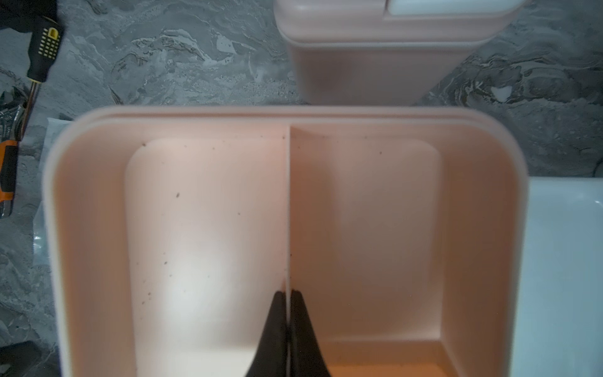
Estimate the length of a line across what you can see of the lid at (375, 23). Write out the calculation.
True size ≈ 14.5 cm
Edge pixels: (276, 23), (508, 23)
Size in pixels = 508 - 276 = 232 px
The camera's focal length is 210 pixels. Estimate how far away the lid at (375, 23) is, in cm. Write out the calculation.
Depth = focal length * true size / size in pixels = 210 * 14.5 / 232 = 13.1 cm
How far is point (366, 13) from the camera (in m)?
0.13
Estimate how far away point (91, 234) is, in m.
0.09
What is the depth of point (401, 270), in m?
0.11
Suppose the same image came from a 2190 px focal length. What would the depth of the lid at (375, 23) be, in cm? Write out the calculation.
Depth = focal length * true size / size in pixels = 2190 * 14.5 / 232 = 136.9 cm
